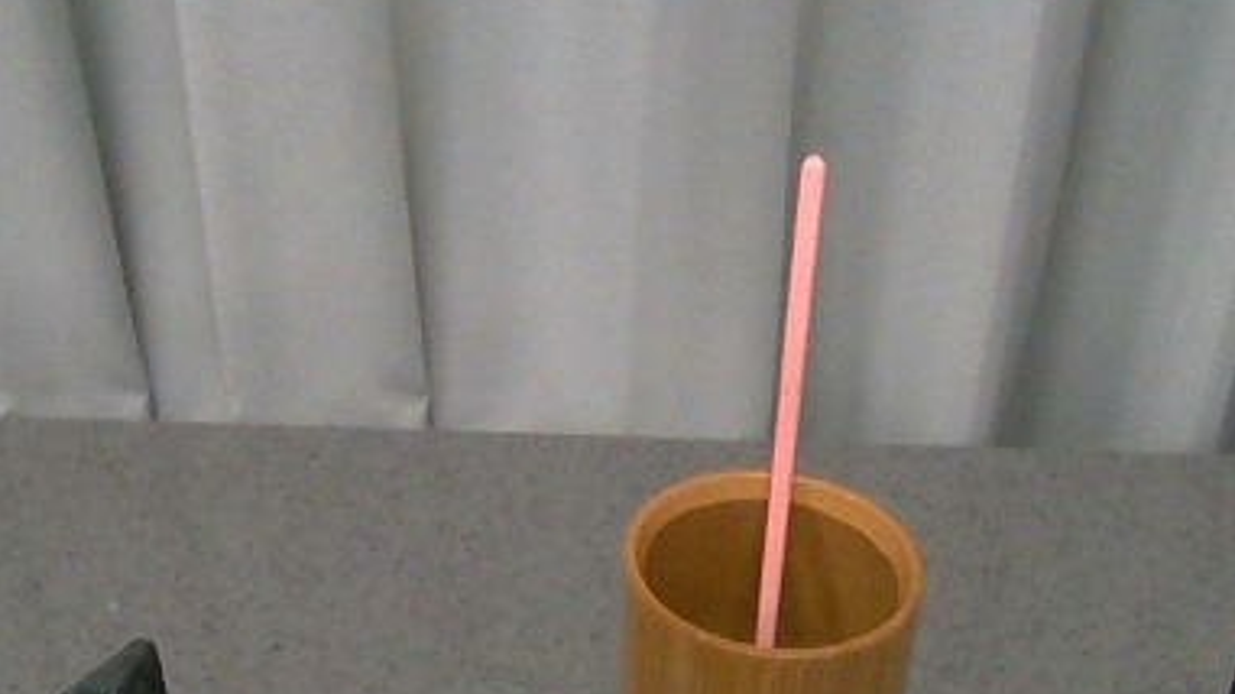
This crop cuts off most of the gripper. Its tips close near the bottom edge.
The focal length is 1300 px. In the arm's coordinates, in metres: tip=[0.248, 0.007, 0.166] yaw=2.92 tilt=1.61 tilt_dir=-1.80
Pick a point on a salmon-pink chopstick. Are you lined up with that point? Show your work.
Salmon-pink chopstick: at (811, 167)
Going straight down, the gripper lands: below the picture
Offset right in the picture ≈ 0.063 m
Offset up in the picture ≈ 0.287 m
Picture right, in the arm's axes = (cos(yaw), sin(yaw)) = (cos(2.92), sin(2.92)) = (-0.976, 0.220)
Picture up, in the arm's axes = (-sin(yaw), cos(yaw)) = (-0.220, -0.976)
Move = offset right · picture right + offset up · picture up = 0.063 · (-0.976, 0.220) + 0.287 · (-0.220, -0.976) = (-0.125, -0.266) m
Target = tip + move = (0.248, 0.007) + (-0.125, -0.266) = (0.123, -0.259) m
Distance to move = √((-0.125)² + (-0.266)²) = 0.294 m
Lined up (within 0.02 m)? 0.294 ≥ 0.02, so no
